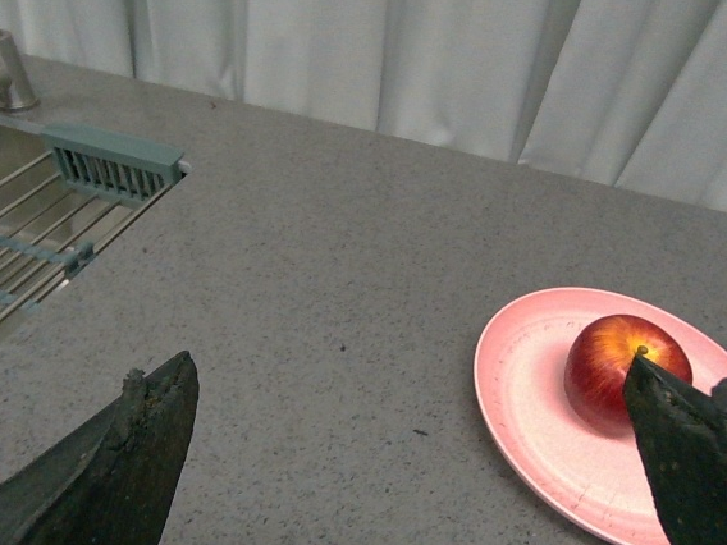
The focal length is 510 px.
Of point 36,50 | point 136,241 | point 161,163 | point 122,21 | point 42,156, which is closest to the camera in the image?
point 136,241

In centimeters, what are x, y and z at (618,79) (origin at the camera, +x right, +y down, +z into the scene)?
(29.4, -22.2, 59.0)

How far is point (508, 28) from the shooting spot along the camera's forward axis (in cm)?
58.9

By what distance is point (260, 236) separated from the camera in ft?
1.73

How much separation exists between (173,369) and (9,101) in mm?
804

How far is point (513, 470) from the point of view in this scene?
35.3cm

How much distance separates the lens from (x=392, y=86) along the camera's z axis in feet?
2.26

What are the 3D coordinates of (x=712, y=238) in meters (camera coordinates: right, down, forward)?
(0.405, -0.039, 0.592)

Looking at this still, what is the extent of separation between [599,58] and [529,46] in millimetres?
78

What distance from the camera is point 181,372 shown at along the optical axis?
0.09 metres

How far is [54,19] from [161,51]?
0.19 metres

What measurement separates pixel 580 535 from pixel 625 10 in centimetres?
51.2

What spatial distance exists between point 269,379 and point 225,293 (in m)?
0.10

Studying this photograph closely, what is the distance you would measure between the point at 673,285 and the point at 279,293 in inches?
15.71

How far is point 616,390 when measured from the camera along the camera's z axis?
335 millimetres

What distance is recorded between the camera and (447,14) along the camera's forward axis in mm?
605

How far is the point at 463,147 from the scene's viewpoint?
0.70 metres

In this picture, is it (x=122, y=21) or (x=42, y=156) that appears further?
(x=122, y=21)

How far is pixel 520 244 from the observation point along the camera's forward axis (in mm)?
550

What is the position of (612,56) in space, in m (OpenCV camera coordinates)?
(0.278, -0.241, 0.571)

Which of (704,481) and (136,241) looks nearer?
(704,481)

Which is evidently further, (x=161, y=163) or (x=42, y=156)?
(x=42, y=156)

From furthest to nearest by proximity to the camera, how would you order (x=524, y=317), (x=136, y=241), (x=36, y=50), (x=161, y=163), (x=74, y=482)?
(x=36, y=50) → (x=161, y=163) → (x=136, y=241) → (x=524, y=317) → (x=74, y=482)
